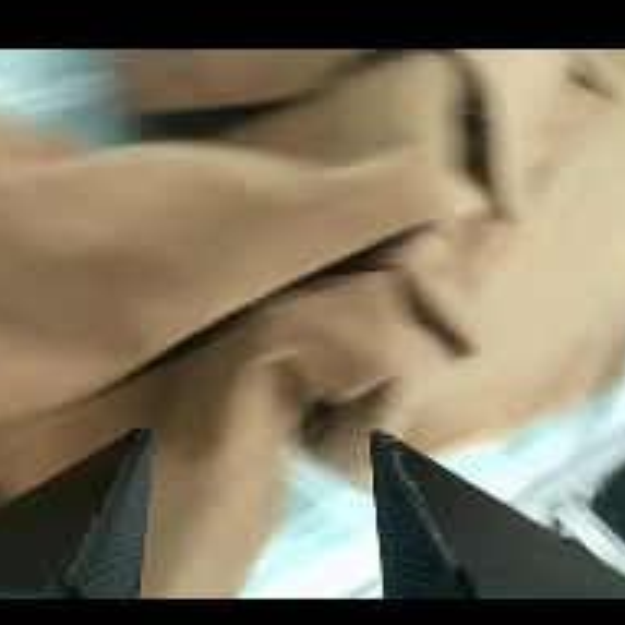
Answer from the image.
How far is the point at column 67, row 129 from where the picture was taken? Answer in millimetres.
About 210 mm.

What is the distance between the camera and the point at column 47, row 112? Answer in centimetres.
About 20.5 cm.

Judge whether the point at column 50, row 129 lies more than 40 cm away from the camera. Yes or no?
No.

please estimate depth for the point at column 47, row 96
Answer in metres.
About 0.202 m.

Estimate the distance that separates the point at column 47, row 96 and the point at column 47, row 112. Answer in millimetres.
About 4 mm.

